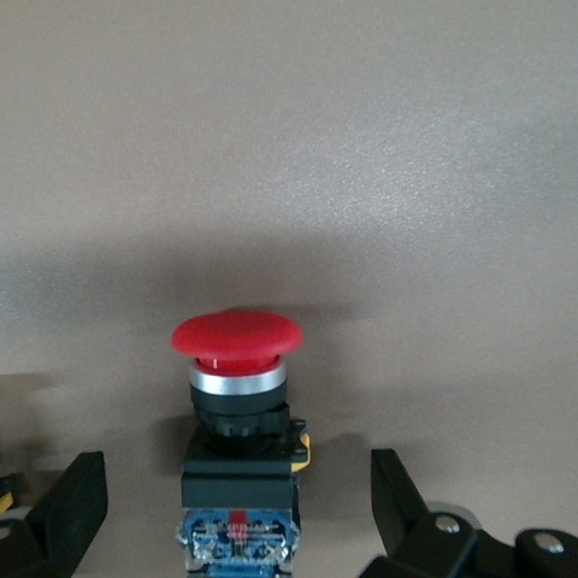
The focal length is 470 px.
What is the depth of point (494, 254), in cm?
15.6
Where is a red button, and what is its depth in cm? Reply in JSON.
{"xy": [243, 342], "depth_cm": 13.9}
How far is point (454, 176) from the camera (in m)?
0.15
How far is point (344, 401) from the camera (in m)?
0.17
